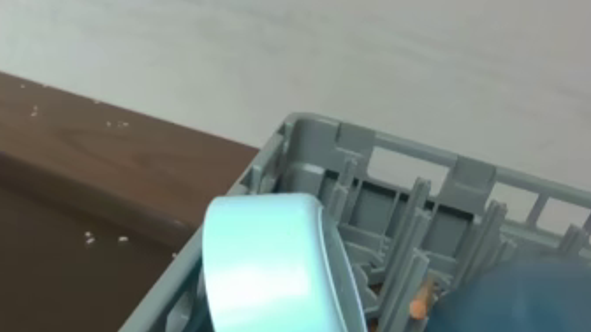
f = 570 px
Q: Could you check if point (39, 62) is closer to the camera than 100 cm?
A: yes
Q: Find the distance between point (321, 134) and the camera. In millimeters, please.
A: Around 472 mm.
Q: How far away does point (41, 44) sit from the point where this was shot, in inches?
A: 25.6 in from the camera.
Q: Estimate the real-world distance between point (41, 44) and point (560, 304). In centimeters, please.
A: They're about 60.0 cm apart.
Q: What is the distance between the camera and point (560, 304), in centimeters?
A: 27.5 cm, roughly.
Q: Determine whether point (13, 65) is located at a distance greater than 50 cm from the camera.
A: yes
